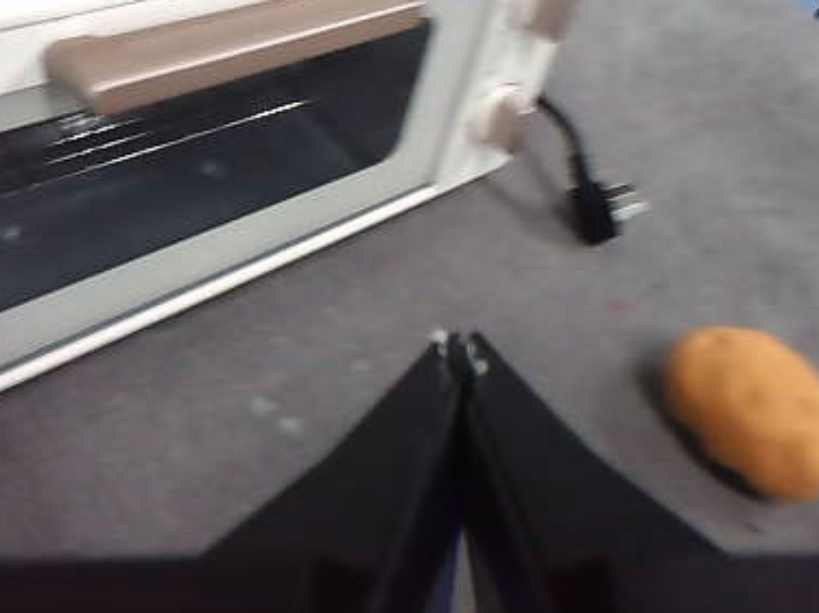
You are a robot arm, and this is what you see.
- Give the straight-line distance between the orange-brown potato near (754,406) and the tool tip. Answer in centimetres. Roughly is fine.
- 37cm.
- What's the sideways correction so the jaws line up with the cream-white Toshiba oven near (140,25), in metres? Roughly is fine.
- Left by 0.10m.
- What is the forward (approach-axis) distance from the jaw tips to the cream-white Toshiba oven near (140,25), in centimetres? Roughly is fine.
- 21cm.
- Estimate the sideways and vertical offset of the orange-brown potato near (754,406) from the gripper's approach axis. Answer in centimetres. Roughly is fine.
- Right by 14cm, down by 19cm.
